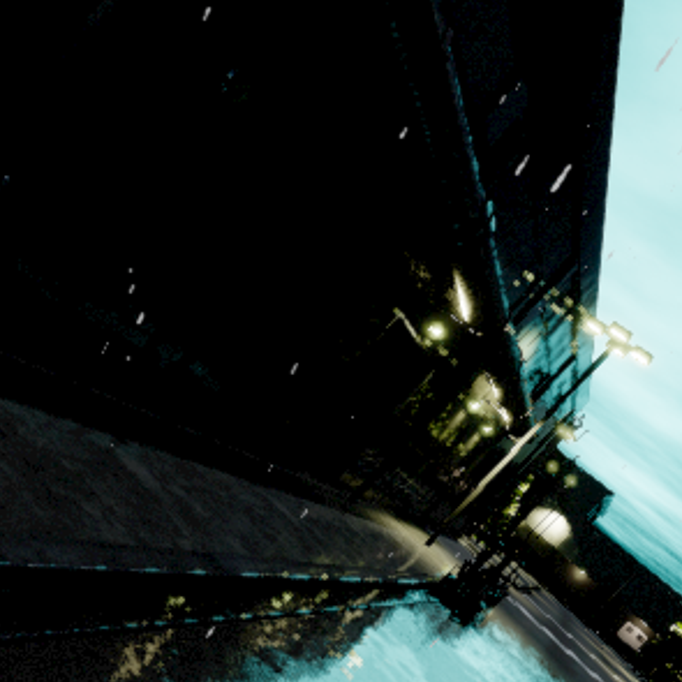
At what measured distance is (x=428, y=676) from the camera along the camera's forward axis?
11753mm

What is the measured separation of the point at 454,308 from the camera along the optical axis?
19.7 m

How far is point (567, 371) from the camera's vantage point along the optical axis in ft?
114

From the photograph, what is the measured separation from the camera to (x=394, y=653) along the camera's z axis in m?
11.3

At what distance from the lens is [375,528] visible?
20480 millimetres

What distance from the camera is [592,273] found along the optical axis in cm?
2660

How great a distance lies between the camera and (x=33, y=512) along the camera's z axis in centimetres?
532

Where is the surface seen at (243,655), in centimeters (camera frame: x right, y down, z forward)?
(-94, 306, 681)

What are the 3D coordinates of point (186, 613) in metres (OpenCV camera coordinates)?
(-1.41, 2.52, 6.41)

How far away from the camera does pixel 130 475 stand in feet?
26.0

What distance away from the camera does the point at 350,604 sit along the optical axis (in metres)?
11.5

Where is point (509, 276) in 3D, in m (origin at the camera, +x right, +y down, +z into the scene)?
(4.48, -1.60, 21.78)

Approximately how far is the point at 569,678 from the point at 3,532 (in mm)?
27986

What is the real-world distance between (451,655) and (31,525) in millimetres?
11648
